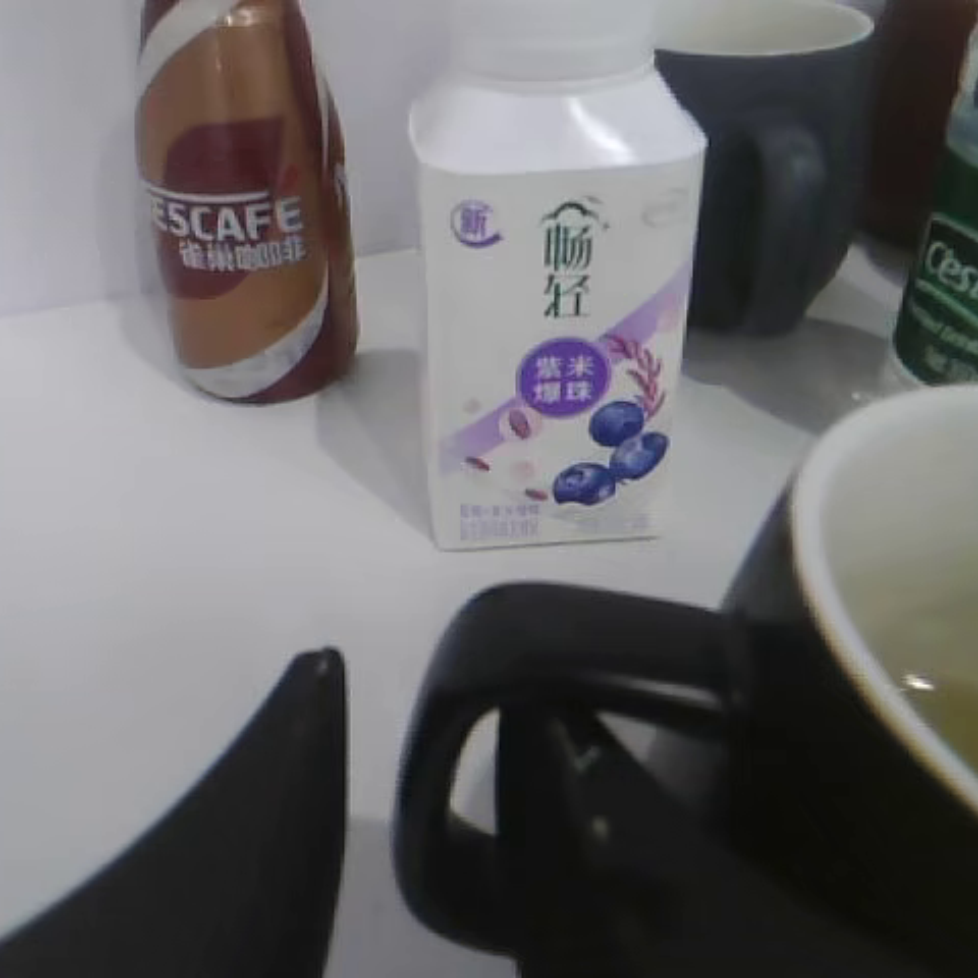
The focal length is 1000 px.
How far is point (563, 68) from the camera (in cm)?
18.5
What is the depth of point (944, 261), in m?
0.229
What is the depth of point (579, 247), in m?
0.193
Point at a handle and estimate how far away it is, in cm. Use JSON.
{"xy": [791, 161], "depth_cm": 25.9}
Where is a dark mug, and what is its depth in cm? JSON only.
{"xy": [891, 585], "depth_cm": 12.7}
